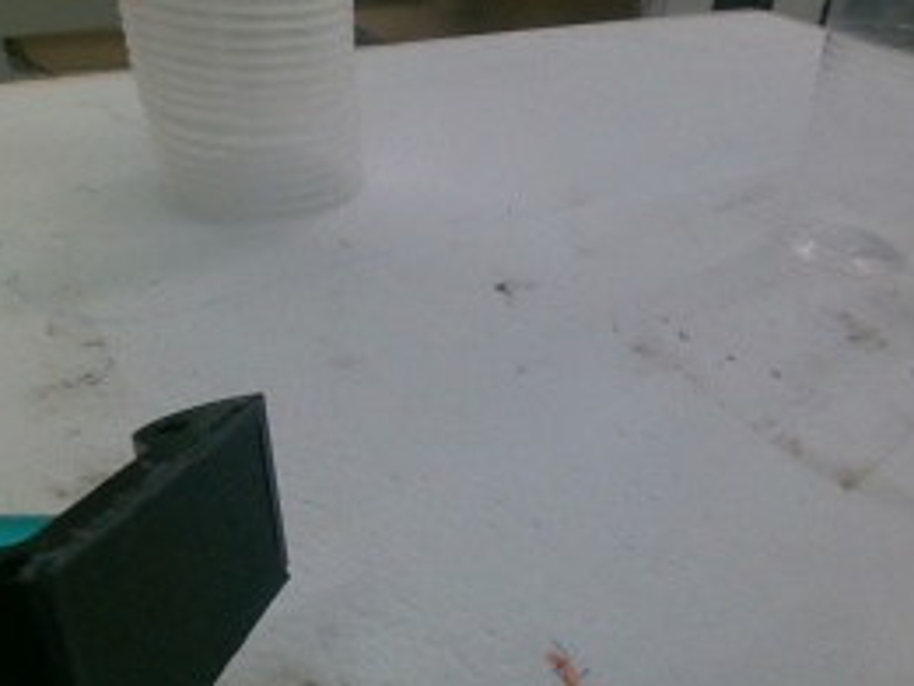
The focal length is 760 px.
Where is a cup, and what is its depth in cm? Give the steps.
Position in the image: (243, 57)
Edges: (145, 108), (355, 108)
Size in pixels = 355 - 145 = 210 px
Physical size: about 6.6 cm
Depth = focal length * physical size / size in pixels = 760 * 6.6 / 210 = 23.9 cm
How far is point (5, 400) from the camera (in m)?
0.18
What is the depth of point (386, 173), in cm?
30.3
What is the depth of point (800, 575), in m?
0.17
